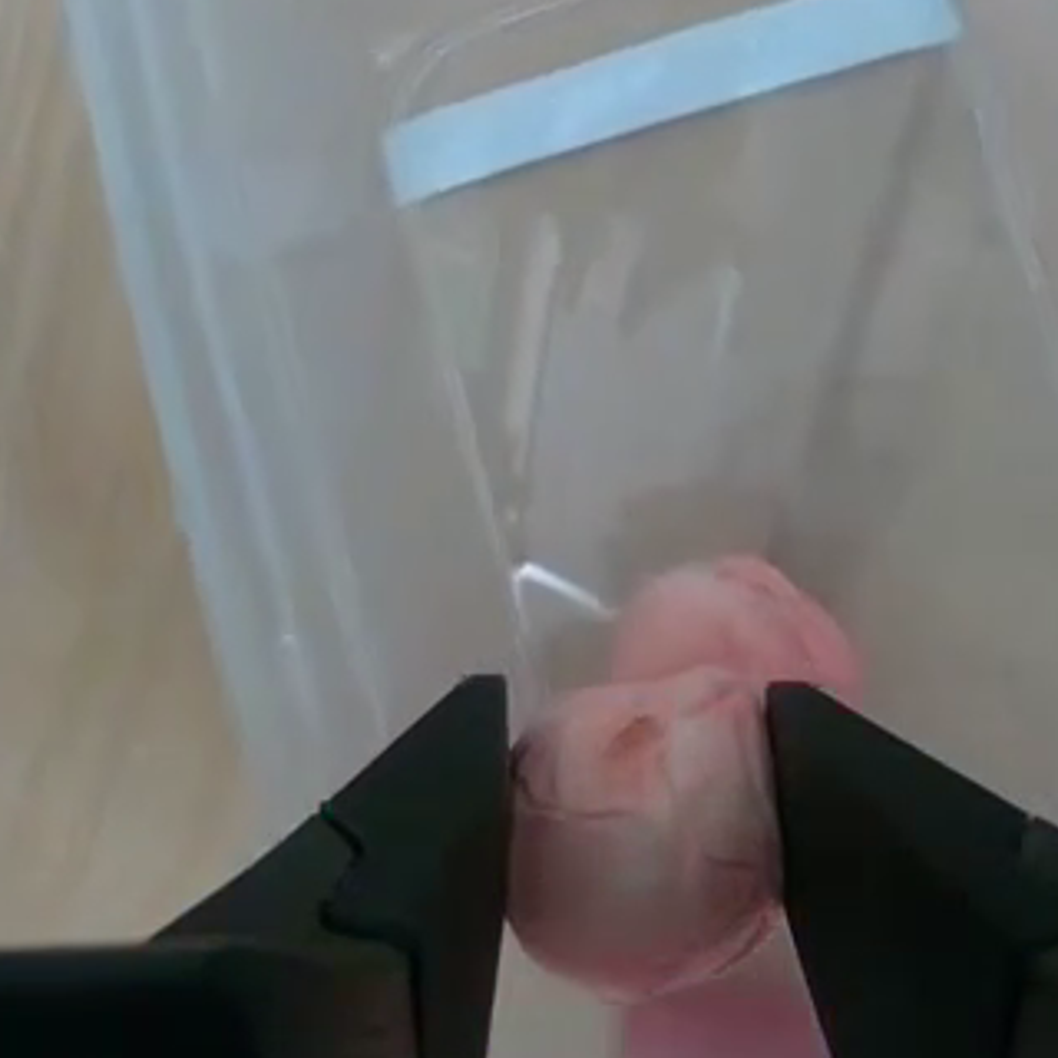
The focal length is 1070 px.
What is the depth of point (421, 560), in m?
0.153
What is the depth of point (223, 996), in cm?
3.6
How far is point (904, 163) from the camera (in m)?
0.147
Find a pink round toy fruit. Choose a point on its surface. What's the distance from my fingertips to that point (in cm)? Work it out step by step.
Where the fingertips would meet: pixel (653, 740), depth: about 11.0 cm
Pink round toy fruit: pixel (646, 844), depth: about 9.3 cm
Ahead = object depth - fingertip depth = 9.3 - 11.0 = -1.7 cm
Right of the fingertips: about -0.2 cm
Down from the fingertips: about 0.6 cm
Total distance = sqrt(ahead^2 + right^2 + down^2) = sqrt((-1.7)^2 + (-0.2)^2 + 0.6^2) = 1.8 cm
